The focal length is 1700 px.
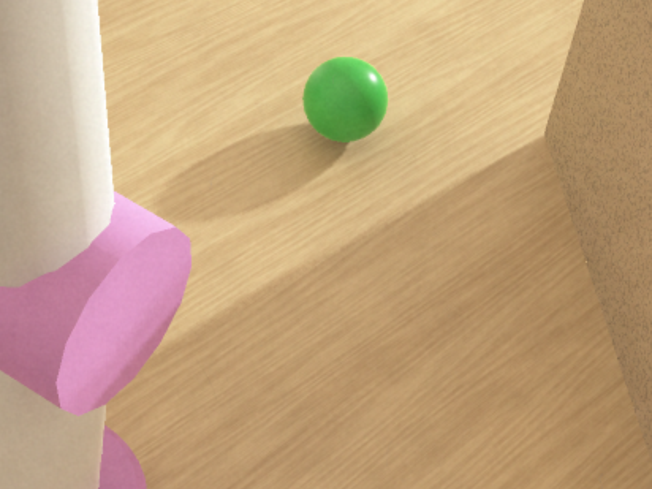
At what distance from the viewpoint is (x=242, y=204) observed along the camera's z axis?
29.83 inches

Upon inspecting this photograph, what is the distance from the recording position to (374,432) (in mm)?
673

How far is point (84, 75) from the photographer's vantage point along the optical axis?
1.424 ft

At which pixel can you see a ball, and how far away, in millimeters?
[345,98], 771 millimeters

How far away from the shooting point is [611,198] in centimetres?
73.1

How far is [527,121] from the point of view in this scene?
832 mm

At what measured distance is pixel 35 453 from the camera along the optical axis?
53.9cm
